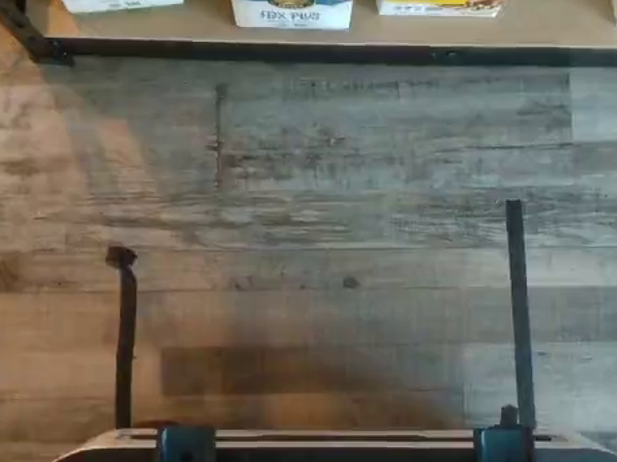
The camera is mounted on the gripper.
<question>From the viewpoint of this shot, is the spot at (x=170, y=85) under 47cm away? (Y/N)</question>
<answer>N</answer>
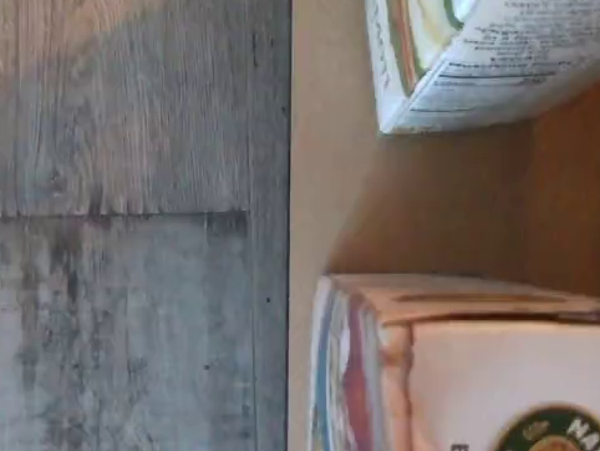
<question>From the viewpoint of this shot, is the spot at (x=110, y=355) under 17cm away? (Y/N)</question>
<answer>N</answer>
